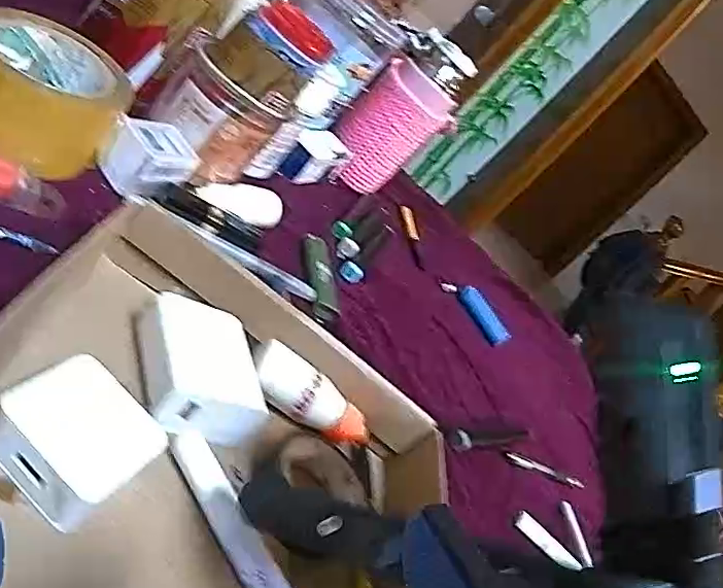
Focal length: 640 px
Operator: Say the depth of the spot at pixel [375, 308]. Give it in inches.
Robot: 20.0 inches.
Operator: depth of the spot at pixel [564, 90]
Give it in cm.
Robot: 147.9 centimeters.
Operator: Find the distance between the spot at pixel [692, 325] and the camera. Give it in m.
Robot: 0.174 meters.
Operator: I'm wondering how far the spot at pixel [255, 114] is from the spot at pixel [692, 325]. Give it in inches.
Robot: 11.6 inches.
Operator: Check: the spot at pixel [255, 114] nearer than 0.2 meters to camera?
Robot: No.
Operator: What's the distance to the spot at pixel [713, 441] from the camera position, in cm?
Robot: 15.5 centimeters.
